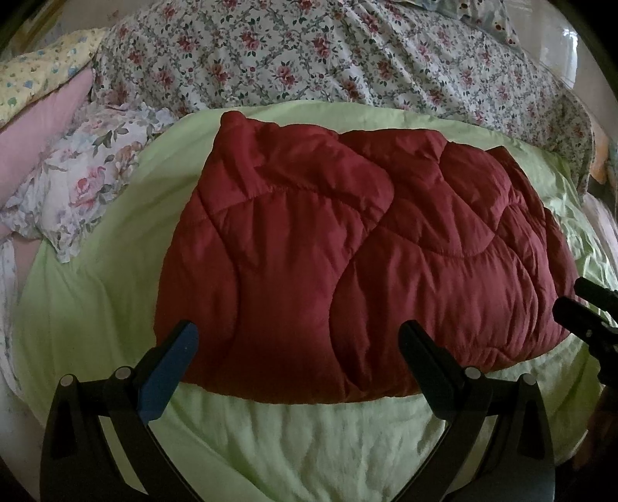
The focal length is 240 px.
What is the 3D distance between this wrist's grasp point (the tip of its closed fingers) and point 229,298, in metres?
0.06

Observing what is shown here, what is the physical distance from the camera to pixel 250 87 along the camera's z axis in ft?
1.40

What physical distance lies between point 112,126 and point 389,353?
0.63 meters

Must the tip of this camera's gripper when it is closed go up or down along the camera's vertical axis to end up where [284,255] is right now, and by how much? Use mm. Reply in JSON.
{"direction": "up", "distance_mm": 33}

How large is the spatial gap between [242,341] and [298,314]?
1.64 inches

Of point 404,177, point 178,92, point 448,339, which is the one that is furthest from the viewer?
point 178,92

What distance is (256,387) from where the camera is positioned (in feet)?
0.48

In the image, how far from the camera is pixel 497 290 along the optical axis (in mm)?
140

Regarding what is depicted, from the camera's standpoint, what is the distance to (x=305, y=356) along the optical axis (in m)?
0.14

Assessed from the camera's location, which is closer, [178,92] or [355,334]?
[355,334]

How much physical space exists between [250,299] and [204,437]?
0.528ft

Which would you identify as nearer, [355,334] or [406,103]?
[355,334]

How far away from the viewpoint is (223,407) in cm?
18.5

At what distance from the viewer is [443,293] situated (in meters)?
0.14

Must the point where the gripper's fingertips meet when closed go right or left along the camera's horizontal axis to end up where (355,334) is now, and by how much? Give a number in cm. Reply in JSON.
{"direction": "right", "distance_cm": 3.7}

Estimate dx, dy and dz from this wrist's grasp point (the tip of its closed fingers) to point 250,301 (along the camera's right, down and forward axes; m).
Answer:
(-0.031, -0.002, 0.025)

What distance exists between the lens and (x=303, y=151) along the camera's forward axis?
22.6cm

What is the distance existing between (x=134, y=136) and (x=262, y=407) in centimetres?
56.4

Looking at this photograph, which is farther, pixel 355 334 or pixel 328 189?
pixel 328 189

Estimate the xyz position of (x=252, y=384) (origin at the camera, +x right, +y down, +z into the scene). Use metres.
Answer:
(-0.032, 0.092, 0.147)

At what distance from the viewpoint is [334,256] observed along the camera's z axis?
16.8 centimetres

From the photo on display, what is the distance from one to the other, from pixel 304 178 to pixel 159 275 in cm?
21.4

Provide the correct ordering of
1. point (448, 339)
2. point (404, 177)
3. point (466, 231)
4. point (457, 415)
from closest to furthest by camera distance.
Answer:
point (457, 415) < point (448, 339) < point (466, 231) < point (404, 177)

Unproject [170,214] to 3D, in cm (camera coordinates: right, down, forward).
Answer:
(-19.5, -5.8, 32.7)

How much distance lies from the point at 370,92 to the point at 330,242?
46.9 cm

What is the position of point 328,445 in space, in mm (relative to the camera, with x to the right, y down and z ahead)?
(28, 177, 166)

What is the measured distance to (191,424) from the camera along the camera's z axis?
174mm
